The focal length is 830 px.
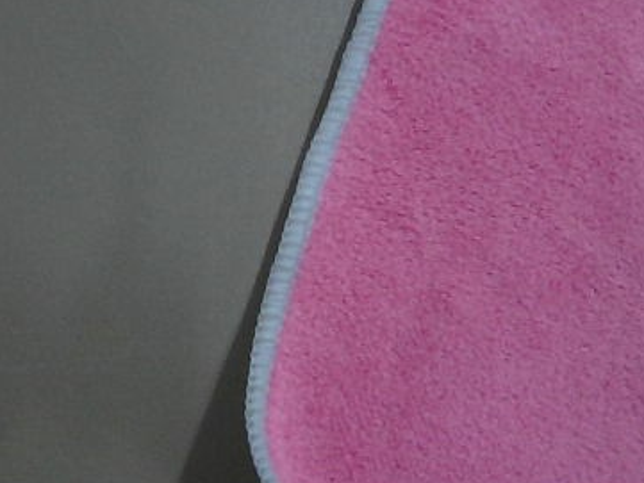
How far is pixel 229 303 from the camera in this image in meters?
0.193

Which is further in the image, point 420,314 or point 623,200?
point 623,200

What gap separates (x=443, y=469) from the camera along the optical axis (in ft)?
0.680

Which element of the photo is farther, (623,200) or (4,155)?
(623,200)

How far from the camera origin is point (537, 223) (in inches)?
8.86

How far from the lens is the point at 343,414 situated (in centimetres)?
19.9

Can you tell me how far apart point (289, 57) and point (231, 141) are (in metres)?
0.027

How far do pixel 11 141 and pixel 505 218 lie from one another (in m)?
0.125

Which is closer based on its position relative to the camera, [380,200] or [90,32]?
[90,32]

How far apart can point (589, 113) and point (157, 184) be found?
124 mm

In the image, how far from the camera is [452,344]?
21.1cm

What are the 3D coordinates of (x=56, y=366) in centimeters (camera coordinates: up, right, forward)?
(-2.7, -5.7, 17.7)

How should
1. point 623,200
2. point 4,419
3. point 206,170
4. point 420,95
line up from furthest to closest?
point 623,200
point 420,95
point 206,170
point 4,419

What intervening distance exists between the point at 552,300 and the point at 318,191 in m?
0.071

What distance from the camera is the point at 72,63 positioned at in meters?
0.183

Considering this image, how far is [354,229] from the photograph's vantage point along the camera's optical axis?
205mm

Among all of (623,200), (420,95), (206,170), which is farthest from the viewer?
(623,200)

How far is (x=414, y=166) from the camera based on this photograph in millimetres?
213

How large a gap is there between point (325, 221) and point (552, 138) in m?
0.071

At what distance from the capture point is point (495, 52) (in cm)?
22.6

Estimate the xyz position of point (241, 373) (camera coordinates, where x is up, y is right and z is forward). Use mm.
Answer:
(-31, -19, 193)

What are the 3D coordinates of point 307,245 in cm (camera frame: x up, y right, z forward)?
(-0.1, -0.4, 20.0)

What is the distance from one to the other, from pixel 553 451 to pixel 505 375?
0.93 inches
